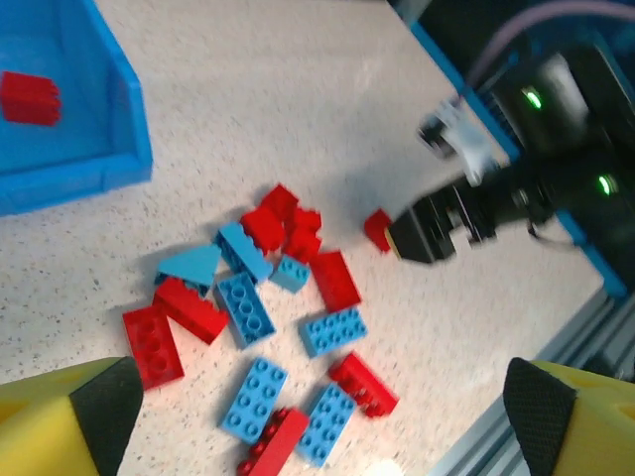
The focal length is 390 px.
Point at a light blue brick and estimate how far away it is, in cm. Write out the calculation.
Pixel: (331, 411)
Edges: (305, 457), (342, 390)
Span in the image = sqrt((342 - 305)^2 + (457 - 390)^2) = 77 px
Physical span ≈ 6.3 cm
Depth = focal length * physical span / span in the image = 390 * 6.3 / 77 = 31.9 cm
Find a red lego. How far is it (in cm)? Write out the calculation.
Pixel: (270, 453)
Edges: (260, 438), (288, 456)
Span in the image = sqrt((288 - 260)^2 + (456 - 438)^2) = 33 px
Physical span ≈ 2.6 cm
Depth = focal length * physical span / span in the image = 390 * 2.6 / 33 = 30.7 cm
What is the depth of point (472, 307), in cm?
50.1
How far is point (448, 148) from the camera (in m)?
0.35
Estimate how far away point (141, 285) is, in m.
0.34
